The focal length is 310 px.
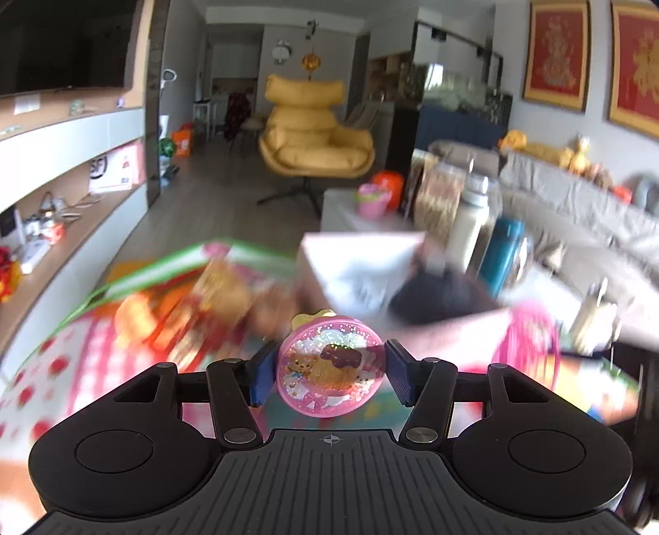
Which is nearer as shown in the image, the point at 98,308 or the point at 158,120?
the point at 98,308

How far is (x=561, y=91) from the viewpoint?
1.585 metres

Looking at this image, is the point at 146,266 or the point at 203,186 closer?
the point at 146,266

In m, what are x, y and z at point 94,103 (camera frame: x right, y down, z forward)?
(-1.254, -0.894, 1.089)

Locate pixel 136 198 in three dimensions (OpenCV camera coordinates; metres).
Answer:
(-1.216, -0.457, 1.623)

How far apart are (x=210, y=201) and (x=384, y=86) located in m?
3.303

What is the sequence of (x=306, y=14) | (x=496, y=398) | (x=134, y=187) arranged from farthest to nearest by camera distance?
(x=306, y=14), (x=134, y=187), (x=496, y=398)

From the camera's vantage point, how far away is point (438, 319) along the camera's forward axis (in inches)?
12.65

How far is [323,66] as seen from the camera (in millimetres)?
4567

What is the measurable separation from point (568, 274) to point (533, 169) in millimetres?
1124

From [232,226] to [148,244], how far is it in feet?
1.743

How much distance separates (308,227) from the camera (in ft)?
6.293

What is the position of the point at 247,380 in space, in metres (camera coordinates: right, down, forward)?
(-0.027, 0.036, 0.095)

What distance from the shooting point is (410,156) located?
2189mm

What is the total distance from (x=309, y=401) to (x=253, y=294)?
217 mm

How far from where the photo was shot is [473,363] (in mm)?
316

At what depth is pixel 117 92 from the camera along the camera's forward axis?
4.366 feet

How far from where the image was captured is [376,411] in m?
0.256

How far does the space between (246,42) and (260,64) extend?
63.8 cm

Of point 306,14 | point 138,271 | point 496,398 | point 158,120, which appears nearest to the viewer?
point 496,398

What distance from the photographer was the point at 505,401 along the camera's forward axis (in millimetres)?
67

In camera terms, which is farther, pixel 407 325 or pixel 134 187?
pixel 134 187

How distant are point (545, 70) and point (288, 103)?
217.1cm
